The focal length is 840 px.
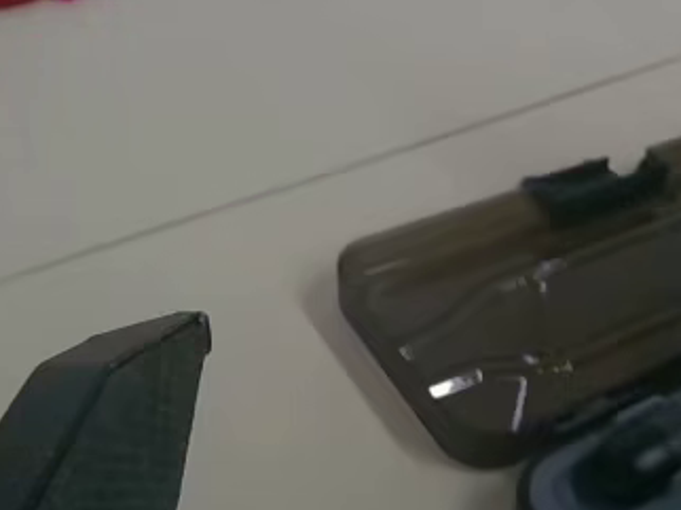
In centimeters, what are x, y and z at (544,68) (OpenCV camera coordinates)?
(8.9, -8.1, 36.1)

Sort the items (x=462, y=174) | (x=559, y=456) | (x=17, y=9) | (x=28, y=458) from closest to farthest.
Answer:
1. (x=28, y=458)
2. (x=559, y=456)
3. (x=462, y=174)
4. (x=17, y=9)

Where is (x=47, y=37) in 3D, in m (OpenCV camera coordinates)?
(-0.127, -0.095, 0.379)

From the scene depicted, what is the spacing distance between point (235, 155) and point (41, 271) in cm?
8.1

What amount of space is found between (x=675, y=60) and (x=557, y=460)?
0.25 meters

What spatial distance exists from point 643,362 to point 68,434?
180mm

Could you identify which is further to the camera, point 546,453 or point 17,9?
point 17,9

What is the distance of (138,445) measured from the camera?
0.263ft

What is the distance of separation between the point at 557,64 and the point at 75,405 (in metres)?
0.33

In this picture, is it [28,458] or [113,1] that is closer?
[28,458]

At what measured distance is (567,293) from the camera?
0.24m

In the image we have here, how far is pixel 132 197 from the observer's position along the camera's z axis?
0.938ft

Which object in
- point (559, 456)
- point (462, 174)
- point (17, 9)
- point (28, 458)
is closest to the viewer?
point (28, 458)

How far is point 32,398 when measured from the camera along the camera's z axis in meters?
0.07

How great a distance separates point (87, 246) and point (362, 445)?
0.11 m

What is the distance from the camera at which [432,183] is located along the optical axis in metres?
0.29

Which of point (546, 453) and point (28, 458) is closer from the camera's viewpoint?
point (28, 458)

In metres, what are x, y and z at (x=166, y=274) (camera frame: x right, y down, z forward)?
(-0.052, 0.006, 0.256)

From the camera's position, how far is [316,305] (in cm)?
24.4

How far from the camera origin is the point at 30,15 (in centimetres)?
39.5

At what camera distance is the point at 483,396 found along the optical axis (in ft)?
0.68

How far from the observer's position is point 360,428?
0.687ft

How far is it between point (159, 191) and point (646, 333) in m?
0.16
